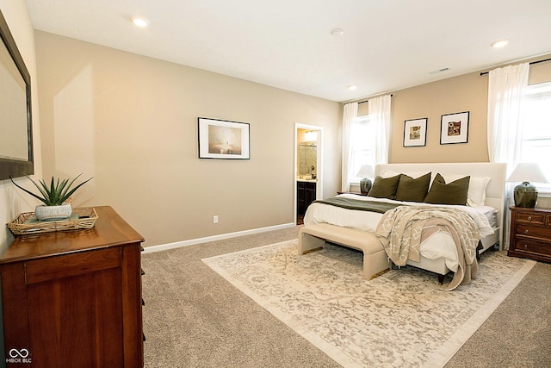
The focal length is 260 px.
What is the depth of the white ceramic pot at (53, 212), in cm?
151.1
